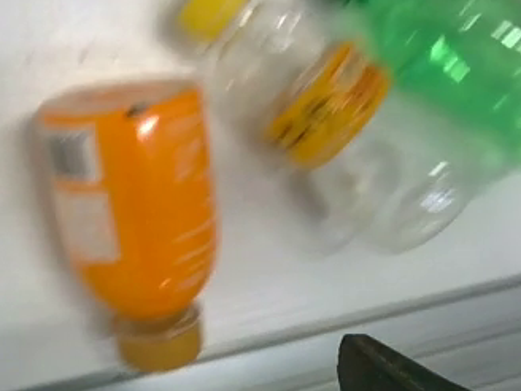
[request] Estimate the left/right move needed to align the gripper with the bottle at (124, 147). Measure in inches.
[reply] 0.4 in to the left
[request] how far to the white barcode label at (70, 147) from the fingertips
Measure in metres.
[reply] 0.094 m
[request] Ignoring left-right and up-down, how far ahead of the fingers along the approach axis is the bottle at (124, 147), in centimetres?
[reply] 8.5 cm
